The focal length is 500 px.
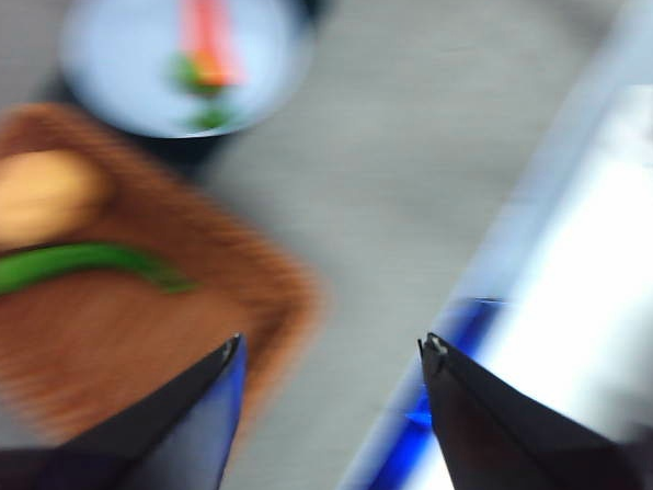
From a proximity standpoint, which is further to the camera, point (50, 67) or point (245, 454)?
point (50, 67)

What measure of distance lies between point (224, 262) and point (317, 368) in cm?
11.5

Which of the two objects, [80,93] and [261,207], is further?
[80,93]

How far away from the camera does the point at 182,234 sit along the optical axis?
41.5 centimetres

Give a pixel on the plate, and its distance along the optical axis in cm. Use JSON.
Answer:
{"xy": [119, 76], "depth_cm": 47.0}

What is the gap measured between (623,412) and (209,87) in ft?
1.474

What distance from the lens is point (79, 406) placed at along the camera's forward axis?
0.354 meters

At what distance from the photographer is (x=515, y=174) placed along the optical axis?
0.443 meters

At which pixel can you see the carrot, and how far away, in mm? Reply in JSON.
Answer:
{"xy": [207, 36], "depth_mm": 488}

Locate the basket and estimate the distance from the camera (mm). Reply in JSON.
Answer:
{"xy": [141, 350], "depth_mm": 399}

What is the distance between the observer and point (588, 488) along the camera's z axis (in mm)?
62

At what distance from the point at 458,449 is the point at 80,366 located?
1.187 ft

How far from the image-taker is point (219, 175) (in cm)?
44.7

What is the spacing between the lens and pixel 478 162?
1.464ft

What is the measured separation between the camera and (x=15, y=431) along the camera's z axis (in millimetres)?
400

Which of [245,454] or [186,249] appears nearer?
[245,454]

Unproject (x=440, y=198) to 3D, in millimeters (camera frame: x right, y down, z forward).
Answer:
(101, -41, 439)

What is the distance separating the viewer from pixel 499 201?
1.432ft

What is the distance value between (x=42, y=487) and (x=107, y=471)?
0.047 feet

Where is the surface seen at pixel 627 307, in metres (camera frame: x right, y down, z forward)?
(0.247, 0.051, 0.407)
